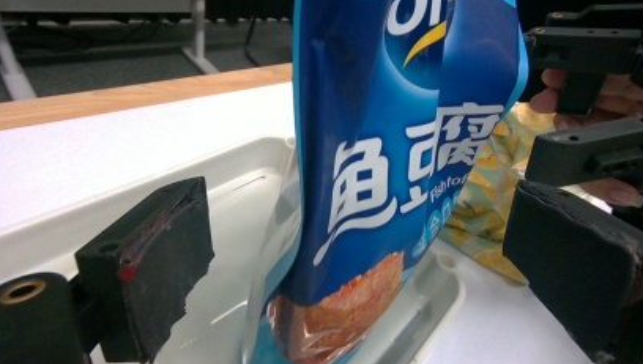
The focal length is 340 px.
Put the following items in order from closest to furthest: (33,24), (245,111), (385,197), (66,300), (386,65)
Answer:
(66,300)
(386,65)
(385,197)
(245,111)
(33,24)

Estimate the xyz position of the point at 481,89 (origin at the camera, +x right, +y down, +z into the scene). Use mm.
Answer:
(69, -40, 147)

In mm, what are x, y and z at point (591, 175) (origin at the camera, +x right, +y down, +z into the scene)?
(105, -2, 130)

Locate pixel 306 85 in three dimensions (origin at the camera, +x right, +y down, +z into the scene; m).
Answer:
(-0.004, -0.024, 0.087)

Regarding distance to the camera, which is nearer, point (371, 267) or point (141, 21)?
point (371, 267)

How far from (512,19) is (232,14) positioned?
2.508 m

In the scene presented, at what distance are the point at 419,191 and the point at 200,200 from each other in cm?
8.8

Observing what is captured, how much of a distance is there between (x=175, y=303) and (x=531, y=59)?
210mm

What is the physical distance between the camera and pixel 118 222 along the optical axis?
72 mm

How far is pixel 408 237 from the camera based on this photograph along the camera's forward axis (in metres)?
0.149

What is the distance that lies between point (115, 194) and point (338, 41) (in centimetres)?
20.0

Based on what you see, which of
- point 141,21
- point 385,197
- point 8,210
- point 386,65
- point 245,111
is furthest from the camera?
point 141,21

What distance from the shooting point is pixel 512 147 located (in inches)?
17.59

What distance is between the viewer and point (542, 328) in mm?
268

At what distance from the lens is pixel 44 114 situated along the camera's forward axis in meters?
0.349

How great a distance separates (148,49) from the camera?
5.883ft

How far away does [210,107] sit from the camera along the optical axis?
0.393 metres

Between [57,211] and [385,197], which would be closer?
[385,197]

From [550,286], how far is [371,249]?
0.217ft

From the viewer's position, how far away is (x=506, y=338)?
0.253 m

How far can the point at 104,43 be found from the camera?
173.6 cm

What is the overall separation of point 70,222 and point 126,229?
0.596ft

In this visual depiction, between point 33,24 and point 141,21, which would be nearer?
point 33,24
